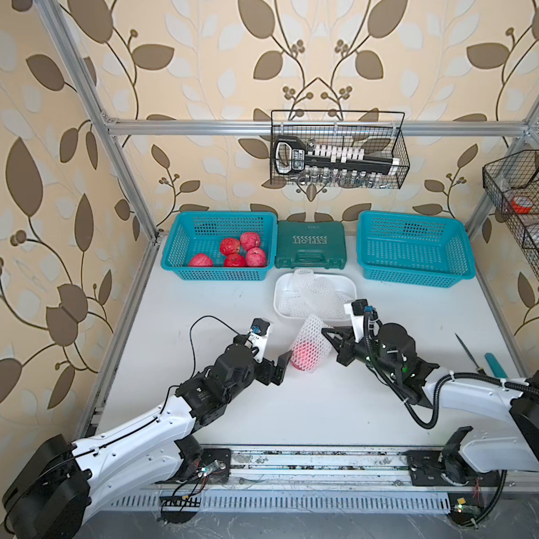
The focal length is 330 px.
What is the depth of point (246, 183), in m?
1.099
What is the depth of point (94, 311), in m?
0.928
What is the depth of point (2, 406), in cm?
62.9
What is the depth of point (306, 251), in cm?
111.9
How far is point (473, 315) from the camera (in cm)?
99.6
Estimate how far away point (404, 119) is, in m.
0.892
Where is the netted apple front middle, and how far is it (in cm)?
(230, 246), 112.0 cm
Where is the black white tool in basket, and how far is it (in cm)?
(314, 163), 87.1 cm
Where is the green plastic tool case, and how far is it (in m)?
(299, 244), 1.140 m
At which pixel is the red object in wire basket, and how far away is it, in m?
(521, 205), 0.822 m
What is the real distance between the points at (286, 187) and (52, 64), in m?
0.675
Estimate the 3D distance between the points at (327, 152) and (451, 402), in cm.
61.5
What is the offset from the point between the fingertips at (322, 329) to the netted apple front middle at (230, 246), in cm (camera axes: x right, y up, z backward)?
-28.3, 22.6, -29.9
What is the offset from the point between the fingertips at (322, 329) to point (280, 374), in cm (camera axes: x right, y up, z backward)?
-10.0, -8.2, 8.8
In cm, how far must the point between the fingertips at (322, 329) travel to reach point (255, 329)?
19.7
